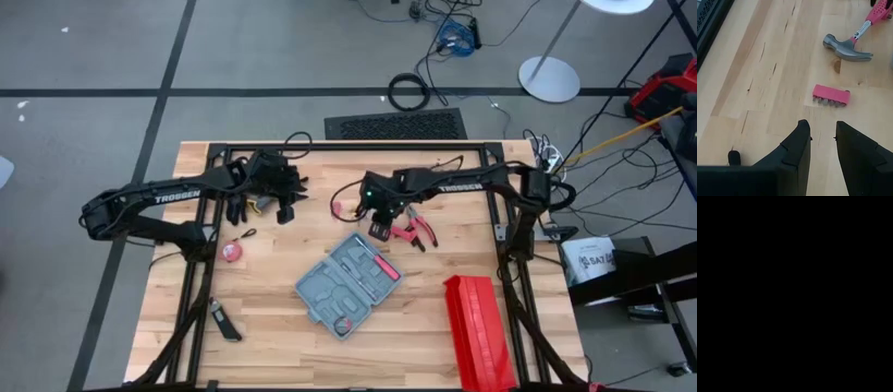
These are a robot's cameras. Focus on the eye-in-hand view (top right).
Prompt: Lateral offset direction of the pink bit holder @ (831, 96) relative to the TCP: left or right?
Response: Right

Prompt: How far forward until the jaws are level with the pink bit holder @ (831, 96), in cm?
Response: ~13.1cm

